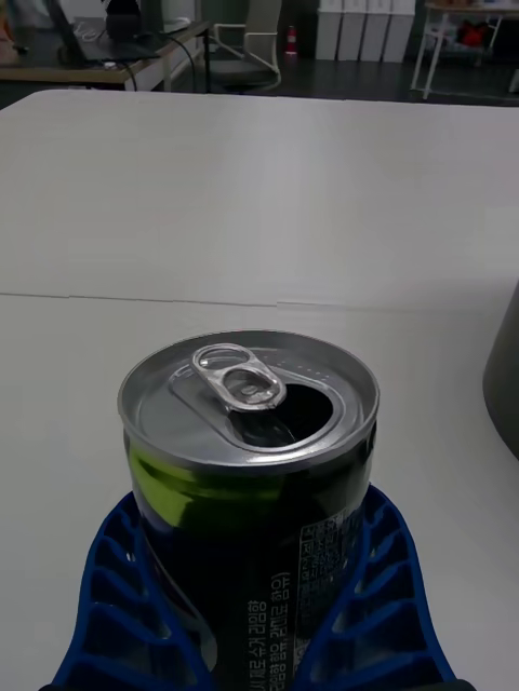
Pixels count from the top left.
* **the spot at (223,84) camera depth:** 248 centimetres.
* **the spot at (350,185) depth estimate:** 46 centimetres.
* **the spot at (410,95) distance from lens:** 346 centimetres.
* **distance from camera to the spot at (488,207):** 42 centimetres.
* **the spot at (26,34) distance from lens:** 152 centimetres.
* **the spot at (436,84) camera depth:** 358 centimetres.
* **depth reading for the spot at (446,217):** 41 centimetres.
